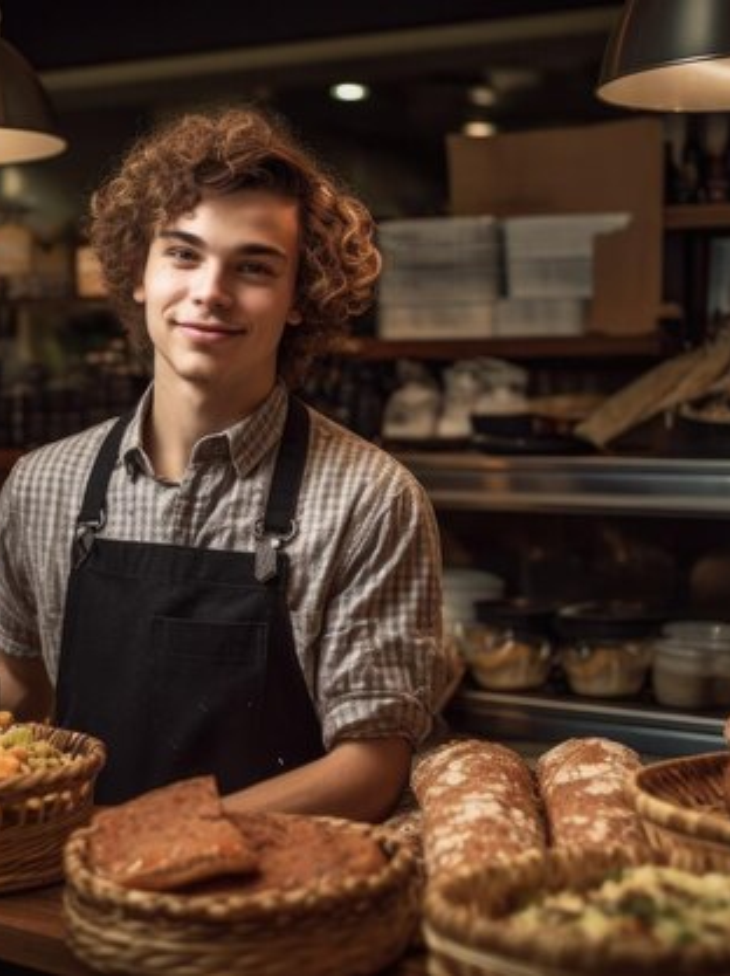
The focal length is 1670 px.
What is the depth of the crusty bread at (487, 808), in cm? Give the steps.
Edge pixels: (416, 814), (535, 784)
True span: about 14.8 cm
Apparent span = sqrt((535 - 416)^2 + (814 - 784)^2) = 123 px
Depth = focal length * true span / apparent span = 1670 * 14.8 / 123 = 200.9 cm
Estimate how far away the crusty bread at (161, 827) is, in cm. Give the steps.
Edge pixels: (88, 857), (236, 824)
True span: about 15.8 cm
Apparent span = sqrt((236 - 88)^2 + (857 - 824)^2) = 152 px
Depth = focal length * true span / apparent span = 1670 * 15.8 / 152 = 173.6 cm
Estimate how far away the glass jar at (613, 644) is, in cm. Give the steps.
Edge pixels: (553, 623), (660, 623)
True span: about 26.8 cm
Apparent span = 660 - 553 = 107 px
Depth = focal length * true span / apparent span = 1670 * 26.8 / 107 = 418.3 cm
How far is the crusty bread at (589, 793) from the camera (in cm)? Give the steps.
Edge pixels: (589, 737), (589, 848)
True span: about 13.6 cm
Apparent span = 848 - 737 = 111 px
Depth = focal length * true span / apparent span = 1670 * 13.6 / 111 = 204.6 cm
